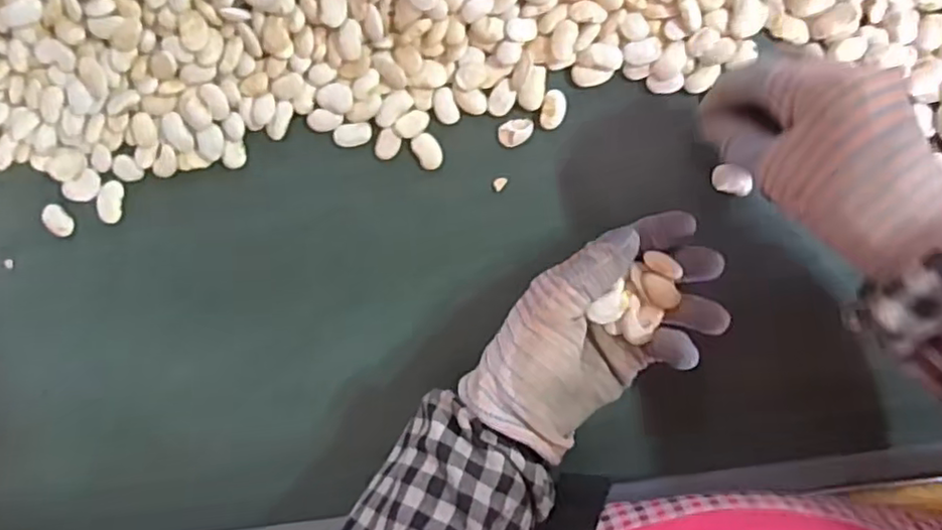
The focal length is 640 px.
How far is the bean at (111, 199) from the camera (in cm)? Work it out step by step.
Edge pixels: (112, 179), (106, 224)
Real span: about 3.0 cm
Span in the image = sqrt((112 - 106)^2 + (224 - 179)^2) = 45 px
Depth = focal length * real span / span in the image = 640 * 3.0 / 45 = 42.7 cm
